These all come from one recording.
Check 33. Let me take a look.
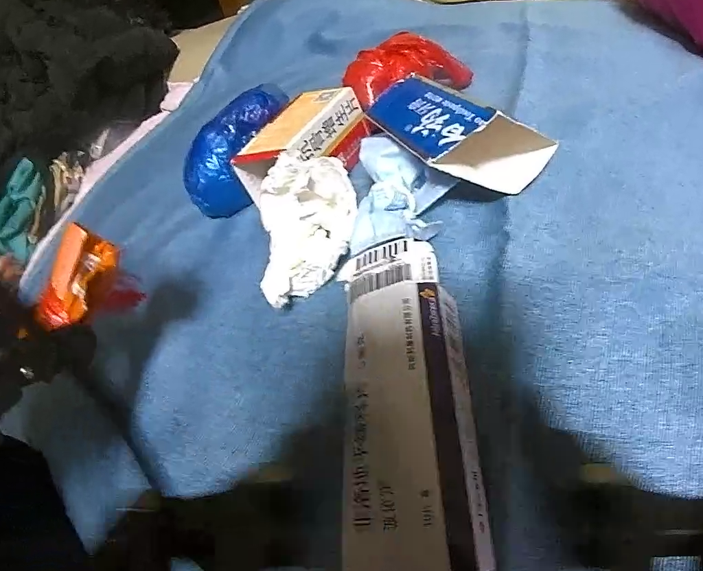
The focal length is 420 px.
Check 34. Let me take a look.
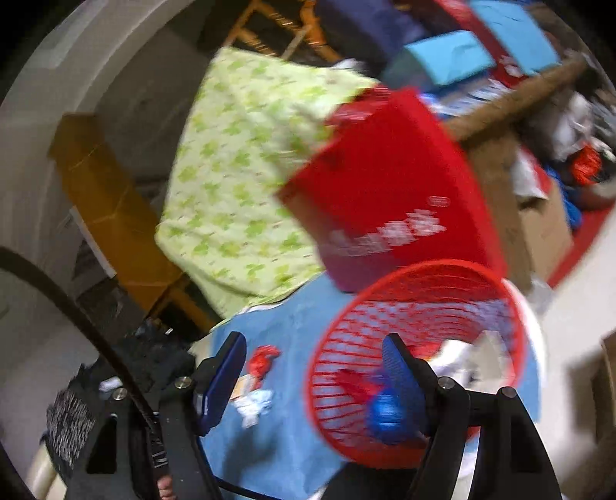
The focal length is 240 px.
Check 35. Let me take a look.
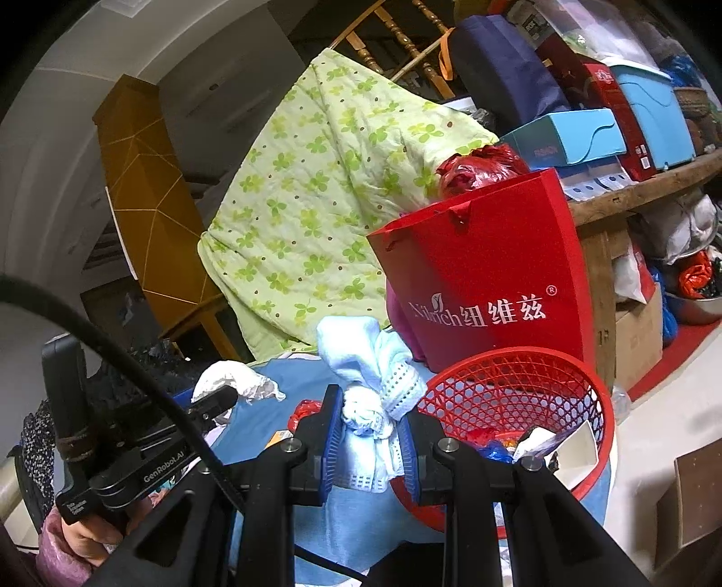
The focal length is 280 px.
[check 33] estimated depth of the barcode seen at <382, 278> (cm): 15.9
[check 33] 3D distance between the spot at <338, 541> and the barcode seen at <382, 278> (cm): 9.8
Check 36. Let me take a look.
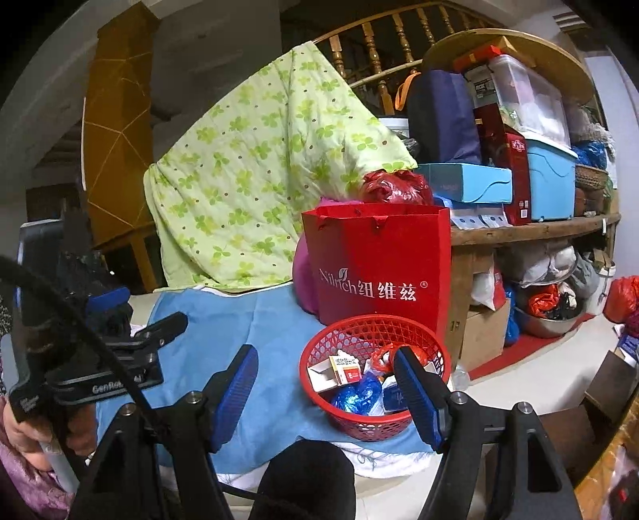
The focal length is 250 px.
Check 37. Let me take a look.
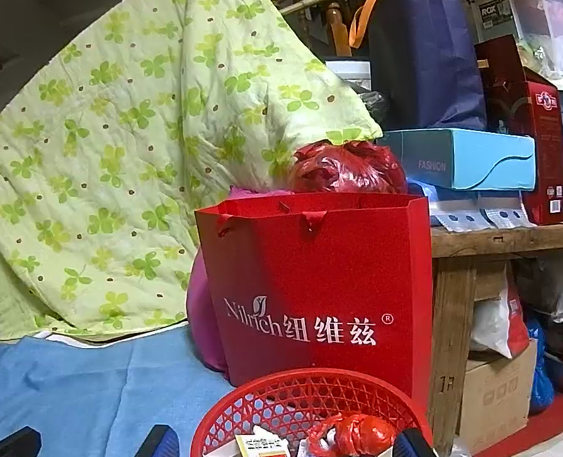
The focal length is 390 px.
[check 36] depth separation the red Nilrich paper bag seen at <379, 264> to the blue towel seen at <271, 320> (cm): 31.6
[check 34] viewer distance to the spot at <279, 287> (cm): 113.4
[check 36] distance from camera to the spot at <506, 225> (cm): 60.6
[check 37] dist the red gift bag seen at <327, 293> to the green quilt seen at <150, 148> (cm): 101.0
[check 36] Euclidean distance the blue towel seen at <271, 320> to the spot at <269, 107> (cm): 114.6
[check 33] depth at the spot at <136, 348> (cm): 23.3
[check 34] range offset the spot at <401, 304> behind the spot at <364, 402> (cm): 6.8
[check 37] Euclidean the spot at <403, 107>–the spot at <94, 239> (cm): 102.7
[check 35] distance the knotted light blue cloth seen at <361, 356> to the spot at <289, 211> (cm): 126.5
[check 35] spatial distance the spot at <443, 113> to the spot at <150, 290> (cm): 158.8
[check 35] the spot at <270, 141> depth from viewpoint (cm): 113.0
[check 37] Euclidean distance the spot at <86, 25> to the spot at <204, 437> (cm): 428.2
